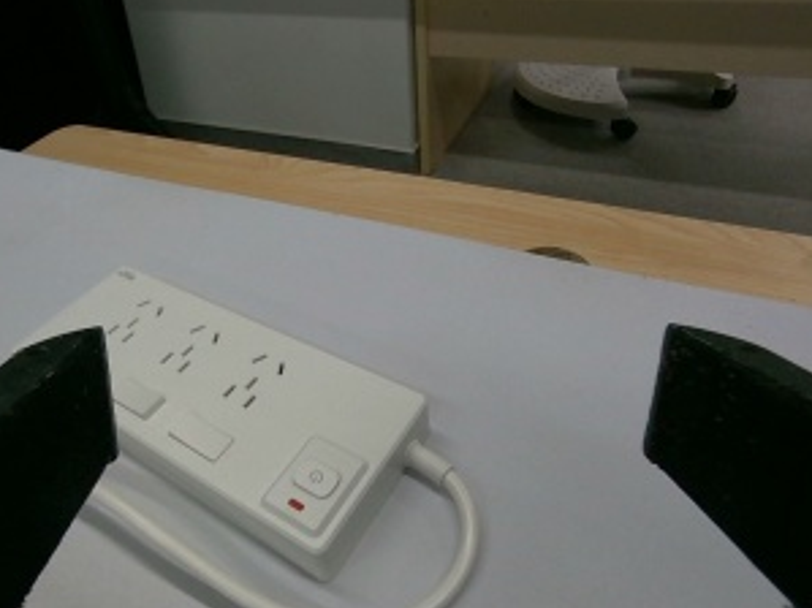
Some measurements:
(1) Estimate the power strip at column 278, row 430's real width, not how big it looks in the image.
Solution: Width-wise, the power strip at column 278, row 430 comes in at 9 cm.
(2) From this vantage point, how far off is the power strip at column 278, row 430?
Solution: Looking through the camera, the power strip at column 278, row 430 is about 26 cm away.
